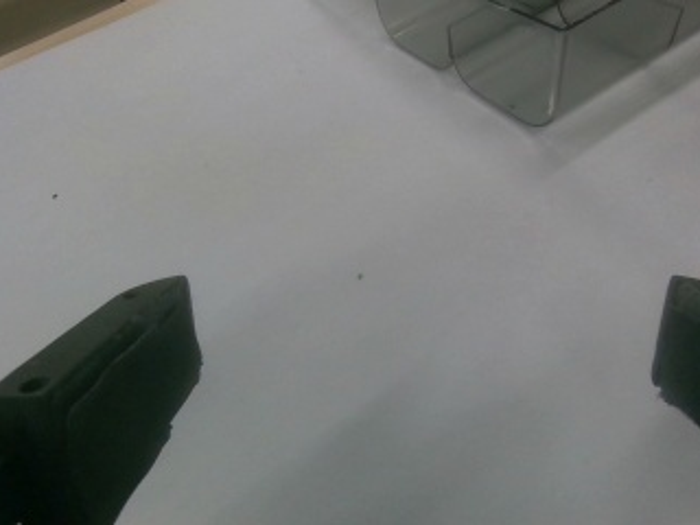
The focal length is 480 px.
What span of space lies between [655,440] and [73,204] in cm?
24.3

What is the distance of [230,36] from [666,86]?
0.769 feet

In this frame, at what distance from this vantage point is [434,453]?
12.5 centimetres

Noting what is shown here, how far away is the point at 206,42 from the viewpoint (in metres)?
0.291

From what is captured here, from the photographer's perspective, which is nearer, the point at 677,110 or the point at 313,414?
the point at 313,414

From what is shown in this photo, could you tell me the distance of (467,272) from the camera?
0.155 m

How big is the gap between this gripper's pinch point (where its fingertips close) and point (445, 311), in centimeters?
3.9

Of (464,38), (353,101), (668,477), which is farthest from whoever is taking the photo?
(353,101)

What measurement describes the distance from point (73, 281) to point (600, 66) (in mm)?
217

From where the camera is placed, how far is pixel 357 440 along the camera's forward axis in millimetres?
132

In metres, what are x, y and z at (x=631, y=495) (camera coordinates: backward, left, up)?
(-0.108, -0.067, -0.055)

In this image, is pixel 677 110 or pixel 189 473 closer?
pixel 189 473

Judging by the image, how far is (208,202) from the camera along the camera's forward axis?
20.4cm

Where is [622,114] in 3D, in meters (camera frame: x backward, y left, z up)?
(-0.179, -0.106, 0.058)

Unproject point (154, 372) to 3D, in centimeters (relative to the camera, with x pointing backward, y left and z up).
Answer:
(-7.9, 3.2, -1.8)

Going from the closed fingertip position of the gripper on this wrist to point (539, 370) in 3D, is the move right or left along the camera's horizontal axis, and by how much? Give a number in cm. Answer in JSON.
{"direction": "right", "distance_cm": 3.8}

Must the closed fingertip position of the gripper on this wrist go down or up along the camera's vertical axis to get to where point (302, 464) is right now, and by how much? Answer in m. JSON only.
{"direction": "down", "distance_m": 0.048}

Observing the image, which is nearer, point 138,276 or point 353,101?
point 138,276

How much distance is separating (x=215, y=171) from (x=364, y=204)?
76mm

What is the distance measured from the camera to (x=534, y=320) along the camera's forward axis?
0.140 m

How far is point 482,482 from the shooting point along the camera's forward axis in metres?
0.118

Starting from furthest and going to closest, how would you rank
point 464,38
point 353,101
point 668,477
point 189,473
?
point 353,101, point 464,38, point 189,473, point 668,477

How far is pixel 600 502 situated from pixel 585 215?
0.293 ft

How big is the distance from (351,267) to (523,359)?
0.214 ft

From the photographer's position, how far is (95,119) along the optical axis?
0.266m

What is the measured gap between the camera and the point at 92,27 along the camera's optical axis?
0.397 meters

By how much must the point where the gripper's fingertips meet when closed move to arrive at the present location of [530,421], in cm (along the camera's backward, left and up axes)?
(-1.1, -3.3, -3.5)
